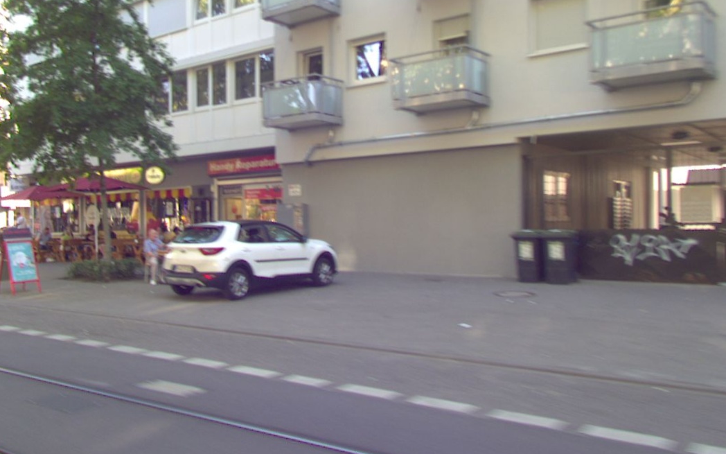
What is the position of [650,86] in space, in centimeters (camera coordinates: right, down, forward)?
(533, -257, 1404)

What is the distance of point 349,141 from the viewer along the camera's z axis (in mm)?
17757

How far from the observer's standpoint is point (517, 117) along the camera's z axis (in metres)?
15.4

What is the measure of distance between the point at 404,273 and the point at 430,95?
13.7ft

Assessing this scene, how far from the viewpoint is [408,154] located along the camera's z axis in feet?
56.0

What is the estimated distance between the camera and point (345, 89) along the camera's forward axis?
17.6 m

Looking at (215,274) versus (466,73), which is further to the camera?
(466,73)

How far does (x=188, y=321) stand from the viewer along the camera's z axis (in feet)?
34.5

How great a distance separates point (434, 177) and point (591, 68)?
172 inches

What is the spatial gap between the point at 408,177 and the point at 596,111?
4.46 meters

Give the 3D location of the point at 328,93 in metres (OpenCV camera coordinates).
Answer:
(-0.91, -3.29, 17.56)

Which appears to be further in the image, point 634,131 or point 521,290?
point 634,131

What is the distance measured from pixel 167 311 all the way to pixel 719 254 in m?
10.1

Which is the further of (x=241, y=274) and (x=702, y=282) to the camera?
(x=702, y=282)

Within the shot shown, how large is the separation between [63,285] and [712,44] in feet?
47.1

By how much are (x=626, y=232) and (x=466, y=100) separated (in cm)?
405

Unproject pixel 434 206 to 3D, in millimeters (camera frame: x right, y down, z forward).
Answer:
(1642, -486, 16785)

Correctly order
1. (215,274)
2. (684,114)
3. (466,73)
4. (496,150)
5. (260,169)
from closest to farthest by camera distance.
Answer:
(215,274)
(684,114)
(466,73)
(496,150)
(260,169)

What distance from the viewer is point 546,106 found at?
15.1 metres

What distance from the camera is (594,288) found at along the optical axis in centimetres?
1393

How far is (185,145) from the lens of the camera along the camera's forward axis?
2135 cm

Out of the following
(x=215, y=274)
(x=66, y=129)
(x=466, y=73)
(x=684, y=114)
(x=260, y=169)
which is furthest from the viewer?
(x=260, y=169)

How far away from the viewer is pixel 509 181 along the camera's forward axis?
1578 centimetres
